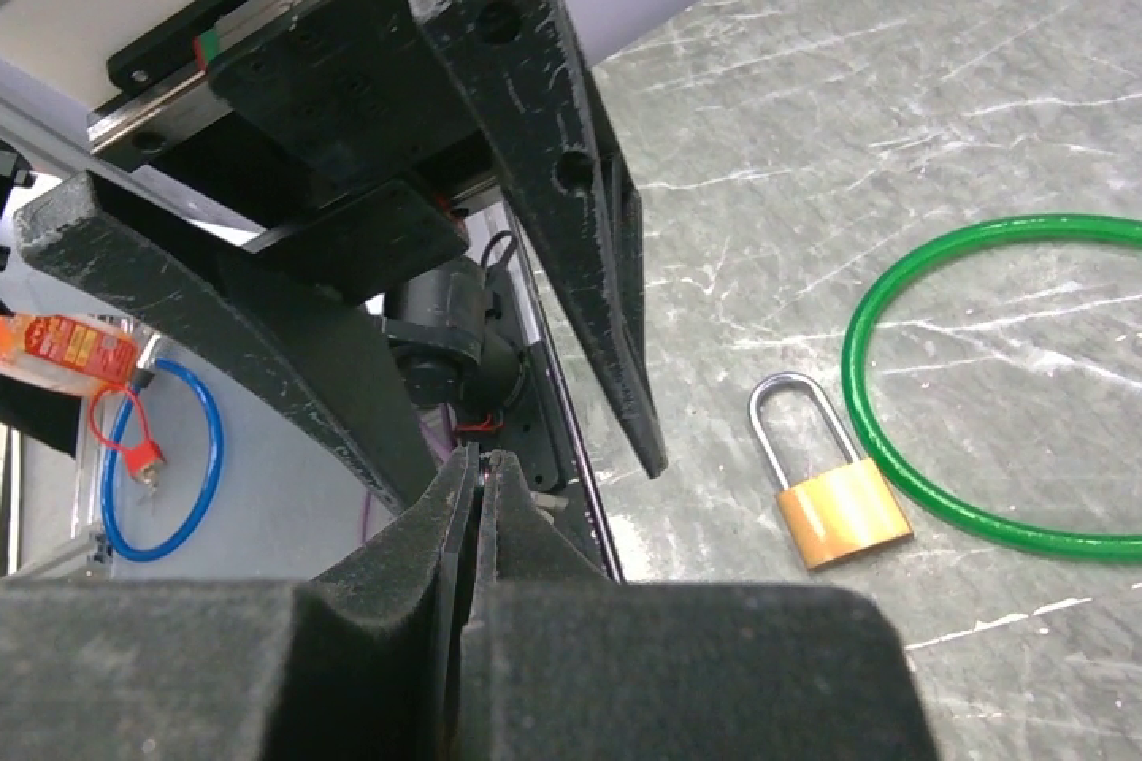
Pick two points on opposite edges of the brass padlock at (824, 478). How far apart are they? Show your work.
Real size ≈ 11.5 cm
Endpoints: (773, 376), (860, 550)
Apparent size = √((860 - 773)² + (550 - 376)²) = 195 px
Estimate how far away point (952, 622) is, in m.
0.343
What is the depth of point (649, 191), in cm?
53.0
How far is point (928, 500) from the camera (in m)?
0.360
